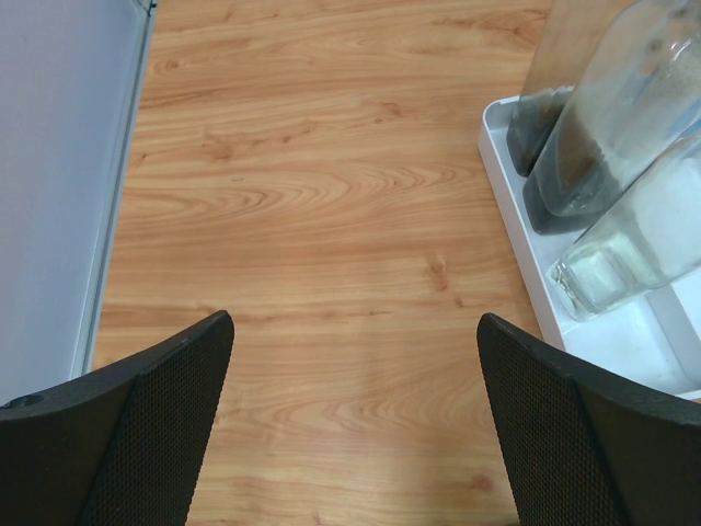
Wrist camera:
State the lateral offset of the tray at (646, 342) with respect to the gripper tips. right 23.1 cm
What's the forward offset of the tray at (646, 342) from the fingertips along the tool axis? ~9.3 cm
